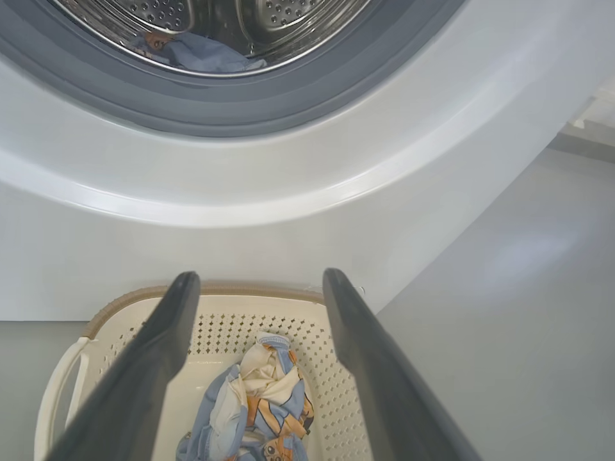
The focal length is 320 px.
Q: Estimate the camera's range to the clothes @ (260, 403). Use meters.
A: Around 0.320 meters.
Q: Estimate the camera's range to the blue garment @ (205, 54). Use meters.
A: Around 0.340 meters.
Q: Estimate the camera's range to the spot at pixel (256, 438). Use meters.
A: Around 0.305 meters.
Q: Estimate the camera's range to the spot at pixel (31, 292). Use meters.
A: Around 0.292 meters.
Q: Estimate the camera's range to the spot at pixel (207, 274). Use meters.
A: Around 0.330 meters.
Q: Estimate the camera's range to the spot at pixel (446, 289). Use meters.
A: Around 0.643 meters.
